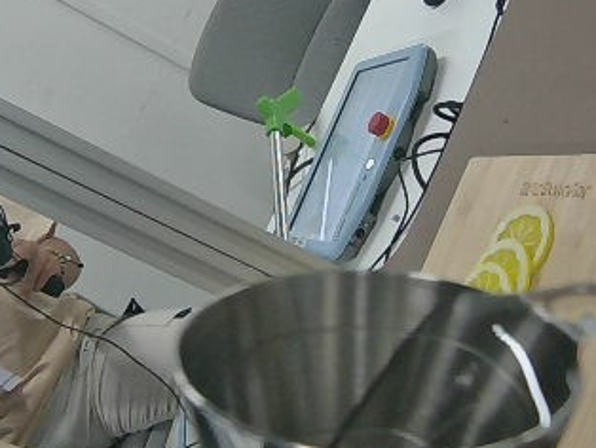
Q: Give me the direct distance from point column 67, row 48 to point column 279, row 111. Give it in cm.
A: ~139.5 centimeters
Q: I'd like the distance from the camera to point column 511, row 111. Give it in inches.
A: ~27.1 inches
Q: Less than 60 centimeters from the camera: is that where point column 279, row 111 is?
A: Nope
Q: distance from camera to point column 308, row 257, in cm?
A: ~69.3 centimeters
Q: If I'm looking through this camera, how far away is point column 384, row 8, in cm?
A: ~140.1 centimeters
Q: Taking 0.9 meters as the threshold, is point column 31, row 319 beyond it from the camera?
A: Yep
